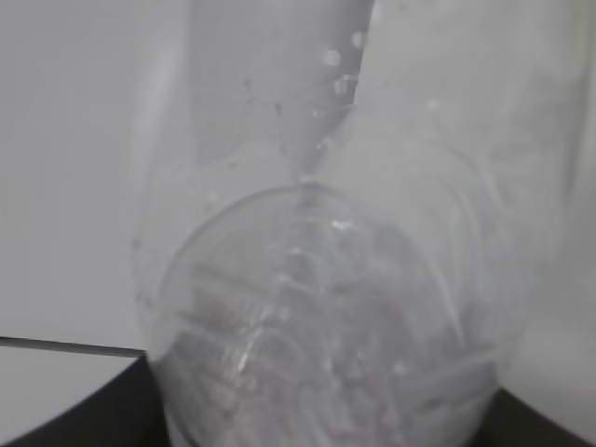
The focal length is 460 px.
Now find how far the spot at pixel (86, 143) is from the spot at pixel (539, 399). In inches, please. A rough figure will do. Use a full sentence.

The distance separating the spot at pixel (539, 399) and the spot at pixel (86, 143) is roughly 13 in.

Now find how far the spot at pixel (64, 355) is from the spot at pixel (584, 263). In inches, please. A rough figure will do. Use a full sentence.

The distance separating the spot at pixel (584, 263) and the spot at pixel (64, 355) is roughly 14 in.

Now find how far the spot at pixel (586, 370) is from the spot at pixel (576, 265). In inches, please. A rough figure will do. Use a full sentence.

The distance separating the spot at pixel (576, 265) and the spot at pixel (586, 370) is roughly 2 in.

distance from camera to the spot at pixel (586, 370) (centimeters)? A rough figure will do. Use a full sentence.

Along the camera's viewing axis, the spot at pixel (586, 370) is 20 cm out.

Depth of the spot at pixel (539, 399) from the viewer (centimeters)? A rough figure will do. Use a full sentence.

From the lens, the spot at pixel (539, 399) is about 22 cm away.

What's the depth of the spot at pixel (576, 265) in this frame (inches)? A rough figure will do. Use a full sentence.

The spot at pixel (576, 265) appears at a camera distance of 9 in.

